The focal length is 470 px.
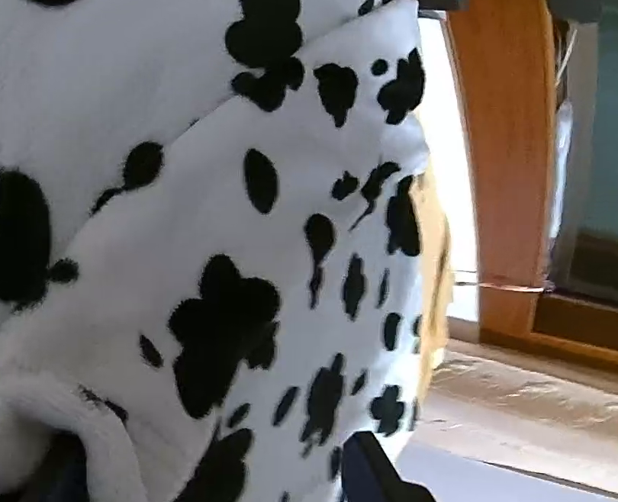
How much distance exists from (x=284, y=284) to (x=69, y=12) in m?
0.175

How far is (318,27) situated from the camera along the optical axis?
26.4 centimetres

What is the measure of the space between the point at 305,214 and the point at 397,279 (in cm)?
21.2

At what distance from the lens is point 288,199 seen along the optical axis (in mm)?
251

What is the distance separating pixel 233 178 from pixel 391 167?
7.70 inches

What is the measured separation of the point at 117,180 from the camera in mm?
162

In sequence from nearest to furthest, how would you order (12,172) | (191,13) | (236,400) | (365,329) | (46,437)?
(46,437) < (12,172) < (191,13) < (236,400) < (365,329)

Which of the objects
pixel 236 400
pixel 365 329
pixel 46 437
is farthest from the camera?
pixel 365 329

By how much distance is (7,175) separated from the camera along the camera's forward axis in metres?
0.123

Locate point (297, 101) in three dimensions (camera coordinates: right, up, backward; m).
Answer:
(-0.004, 0.082, -0.250)

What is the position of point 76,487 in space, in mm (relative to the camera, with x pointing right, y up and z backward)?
(-50, -52, -85)

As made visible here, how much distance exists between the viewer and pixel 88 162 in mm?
150

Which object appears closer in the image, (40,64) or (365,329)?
(40,64)

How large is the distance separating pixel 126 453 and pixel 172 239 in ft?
0.326

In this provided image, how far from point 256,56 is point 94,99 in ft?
0.324

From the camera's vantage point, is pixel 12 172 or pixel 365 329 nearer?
pixel 12 172

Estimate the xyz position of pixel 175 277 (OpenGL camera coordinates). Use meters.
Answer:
(-0.053, -0.010, -0.180)

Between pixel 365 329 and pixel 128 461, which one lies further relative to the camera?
pixel 365 329

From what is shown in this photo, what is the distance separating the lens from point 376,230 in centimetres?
38.9

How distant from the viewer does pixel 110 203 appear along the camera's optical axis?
155mm

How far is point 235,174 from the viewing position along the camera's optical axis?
0.209m

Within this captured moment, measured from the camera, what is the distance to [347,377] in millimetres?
385

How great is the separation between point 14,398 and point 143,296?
83 millimetres
